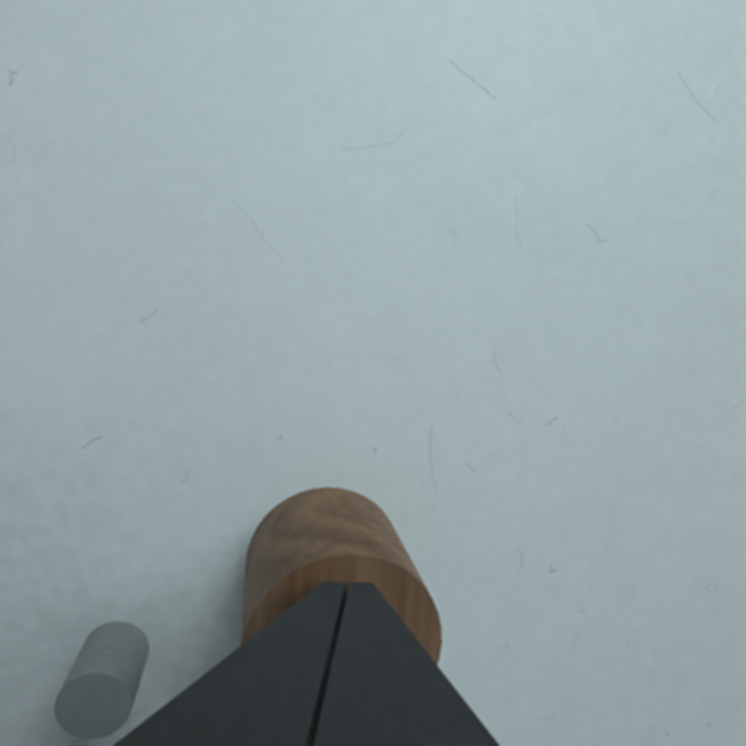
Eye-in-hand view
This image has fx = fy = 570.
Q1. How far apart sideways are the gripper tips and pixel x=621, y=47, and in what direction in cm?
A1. Right by 7.2 centimeters

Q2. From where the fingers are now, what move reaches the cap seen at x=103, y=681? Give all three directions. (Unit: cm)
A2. Left by 5.9 centimeters, down by 2.3 centimeters, forward by 1.0 centimeters

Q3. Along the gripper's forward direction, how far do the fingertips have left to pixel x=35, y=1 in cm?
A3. 2.0 centimeters

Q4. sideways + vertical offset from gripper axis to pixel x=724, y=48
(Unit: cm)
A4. Right by 10.3 centimeters, up by 14.0 centimeters

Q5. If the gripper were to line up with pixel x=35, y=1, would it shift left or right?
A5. Left

